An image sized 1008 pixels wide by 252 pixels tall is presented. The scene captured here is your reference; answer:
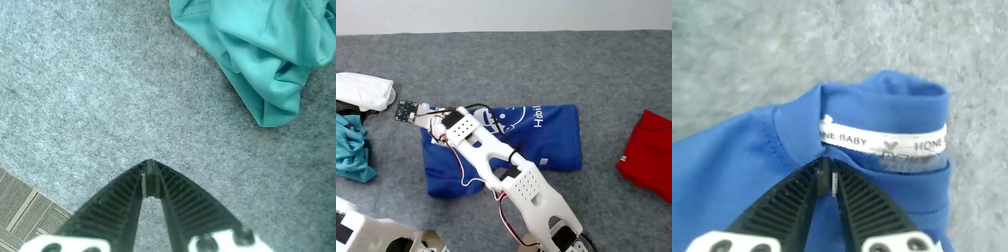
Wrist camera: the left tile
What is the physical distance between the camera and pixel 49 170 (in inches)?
9.27

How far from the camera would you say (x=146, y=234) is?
0.251 meters

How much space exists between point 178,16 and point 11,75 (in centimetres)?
15.4

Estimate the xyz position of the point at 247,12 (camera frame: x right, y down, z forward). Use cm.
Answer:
(5.3, -7.5, 15.8)

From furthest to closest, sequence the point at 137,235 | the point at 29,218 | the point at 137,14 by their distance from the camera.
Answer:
the point at 29,218 > the point at 137,235 > the point at 137,14

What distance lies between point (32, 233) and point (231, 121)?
1.238 meters

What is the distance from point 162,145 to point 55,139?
0.336 feet

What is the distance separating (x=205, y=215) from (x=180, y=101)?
0.439 ft

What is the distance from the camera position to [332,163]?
218mm

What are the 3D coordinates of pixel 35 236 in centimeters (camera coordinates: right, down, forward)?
(-61.7, 51.6, 111.3)

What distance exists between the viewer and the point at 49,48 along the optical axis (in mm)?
203

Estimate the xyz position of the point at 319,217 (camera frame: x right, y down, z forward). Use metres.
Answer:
(0.150, 0.089, 0.233)

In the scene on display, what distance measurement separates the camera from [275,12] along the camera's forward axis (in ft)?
0.501

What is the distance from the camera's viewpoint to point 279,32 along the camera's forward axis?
0.507 feet

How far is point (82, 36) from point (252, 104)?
0.153m

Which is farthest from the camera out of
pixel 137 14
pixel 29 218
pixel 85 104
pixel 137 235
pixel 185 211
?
pixel 29 218

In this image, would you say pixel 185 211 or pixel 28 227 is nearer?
pixel 185 211

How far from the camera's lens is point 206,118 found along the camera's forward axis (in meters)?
0.213

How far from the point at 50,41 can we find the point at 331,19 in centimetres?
21.0

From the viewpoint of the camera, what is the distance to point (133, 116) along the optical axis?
0.710 feet

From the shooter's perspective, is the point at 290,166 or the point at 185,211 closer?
the point at 185,211

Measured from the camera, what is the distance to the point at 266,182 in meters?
0.226
